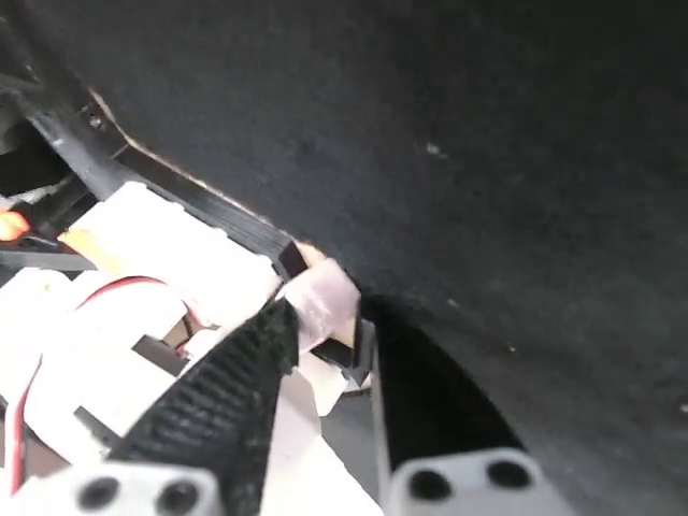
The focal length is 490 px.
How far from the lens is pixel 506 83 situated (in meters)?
0.060

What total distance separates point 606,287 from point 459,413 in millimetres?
35

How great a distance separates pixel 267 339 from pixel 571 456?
82 mm

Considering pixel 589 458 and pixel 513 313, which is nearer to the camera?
pixel 513 313

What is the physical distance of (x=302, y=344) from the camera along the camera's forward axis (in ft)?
0.414

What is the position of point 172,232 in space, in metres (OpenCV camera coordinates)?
(-0.048, -0.006, 0.143)

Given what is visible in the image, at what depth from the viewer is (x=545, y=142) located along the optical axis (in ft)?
0.208

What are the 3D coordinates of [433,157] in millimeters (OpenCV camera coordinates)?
(15, -15, 76)

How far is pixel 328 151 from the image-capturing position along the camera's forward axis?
89 millimetres

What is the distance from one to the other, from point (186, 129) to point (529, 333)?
3.39 inches

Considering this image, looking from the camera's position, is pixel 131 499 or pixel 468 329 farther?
pixel 468 329

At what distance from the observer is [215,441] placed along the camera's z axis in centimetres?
8.7

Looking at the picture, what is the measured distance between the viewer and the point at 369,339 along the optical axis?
0.401 feet

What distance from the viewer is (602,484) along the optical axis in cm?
12.5

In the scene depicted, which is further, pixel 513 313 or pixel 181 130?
pixel 181 130

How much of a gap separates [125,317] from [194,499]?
3.73 inches

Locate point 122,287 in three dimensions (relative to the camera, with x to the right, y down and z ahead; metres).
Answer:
(-0.059, 0.010, 0.133)

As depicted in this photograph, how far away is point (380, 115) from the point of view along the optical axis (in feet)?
0.249

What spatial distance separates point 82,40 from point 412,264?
8.9cm

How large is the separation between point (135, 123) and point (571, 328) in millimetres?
110

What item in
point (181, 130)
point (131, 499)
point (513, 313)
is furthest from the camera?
point (181, 130)

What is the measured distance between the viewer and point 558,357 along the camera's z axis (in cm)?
9.5

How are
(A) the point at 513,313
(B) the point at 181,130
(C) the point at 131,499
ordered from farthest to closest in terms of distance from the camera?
(B) the point at 181,130
(A) the point at 513,313
(C) the point at 131,499
